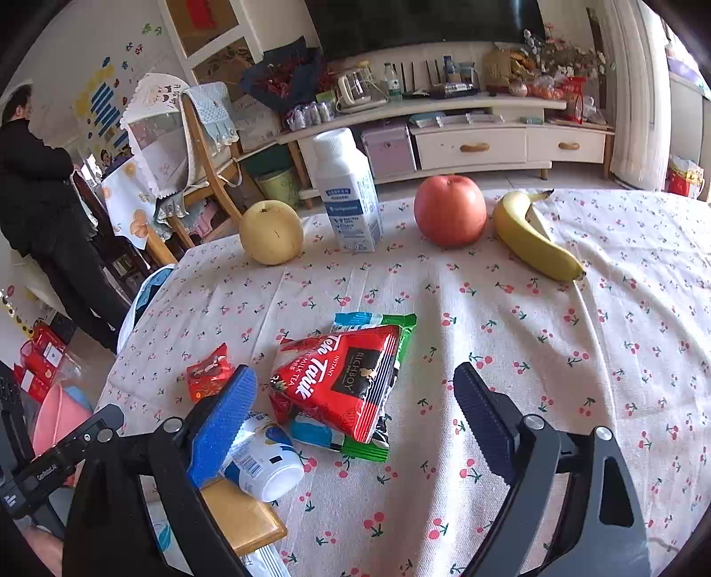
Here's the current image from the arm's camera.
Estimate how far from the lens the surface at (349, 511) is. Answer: Its depth is about 13.4 cm.
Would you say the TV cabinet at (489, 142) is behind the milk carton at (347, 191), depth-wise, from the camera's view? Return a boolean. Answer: True
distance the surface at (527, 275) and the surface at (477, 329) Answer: They're about 7.8 cm apart.
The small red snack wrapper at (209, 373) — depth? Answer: 21.8 cm.
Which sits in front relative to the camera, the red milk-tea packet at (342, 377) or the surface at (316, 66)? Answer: Going with the red milk-tea packet at (342, 377).
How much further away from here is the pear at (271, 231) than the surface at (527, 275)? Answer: It's 8.2 cm deeper.
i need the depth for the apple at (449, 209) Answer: It's roughly 24.1 cm from the lens.
